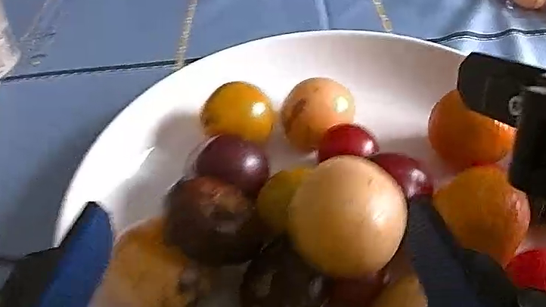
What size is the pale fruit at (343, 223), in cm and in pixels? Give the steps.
Real size ≈ 4.1 cm
Edges: (315, 267), (381, 168)
Size in pixels = √((381 - 315)² + (267 - 168)²) = 119 px
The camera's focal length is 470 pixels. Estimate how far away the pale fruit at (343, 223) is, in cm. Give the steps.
Distance = focal length · real size / size in pixels = 470 · 4.1 / 119 = 16.2 cm
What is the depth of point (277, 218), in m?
0.18
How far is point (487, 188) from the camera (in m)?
0.15
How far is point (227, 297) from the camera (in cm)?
17.9
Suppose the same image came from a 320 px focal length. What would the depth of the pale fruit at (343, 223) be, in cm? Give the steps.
Distance = focal length · real size / size in pixels = 320 · 4.1 / 119 = 11.0 cm
